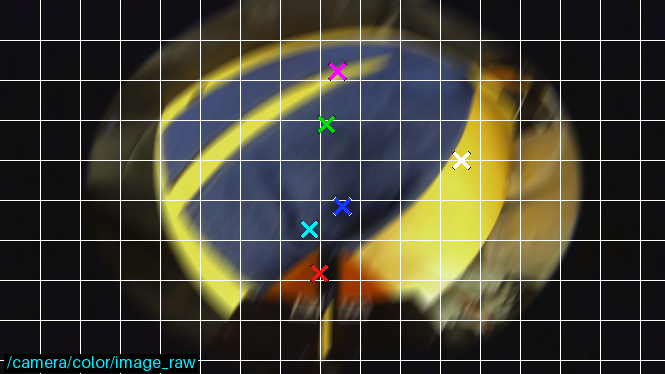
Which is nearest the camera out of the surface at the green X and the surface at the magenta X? surface at the green X
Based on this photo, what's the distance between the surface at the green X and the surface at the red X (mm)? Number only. 159
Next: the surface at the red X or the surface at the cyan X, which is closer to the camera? surface at the red X
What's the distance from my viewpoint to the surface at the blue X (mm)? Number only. 142
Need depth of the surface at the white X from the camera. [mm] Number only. 153
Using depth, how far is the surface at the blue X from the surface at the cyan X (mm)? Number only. 36
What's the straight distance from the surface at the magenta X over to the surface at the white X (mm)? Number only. 234
